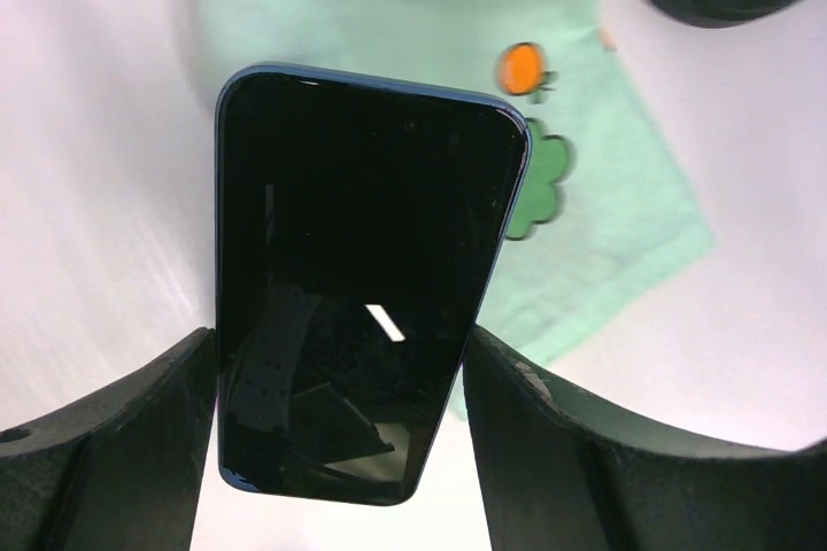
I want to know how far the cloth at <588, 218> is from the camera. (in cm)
Roughly 21.1 centimeters from the viewpoint.
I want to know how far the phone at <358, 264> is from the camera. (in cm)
Roughly 12.5 centimeters from the viewpoint.
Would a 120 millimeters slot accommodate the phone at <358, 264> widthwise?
yes
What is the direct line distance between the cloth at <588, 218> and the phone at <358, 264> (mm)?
134 millimeters or so.
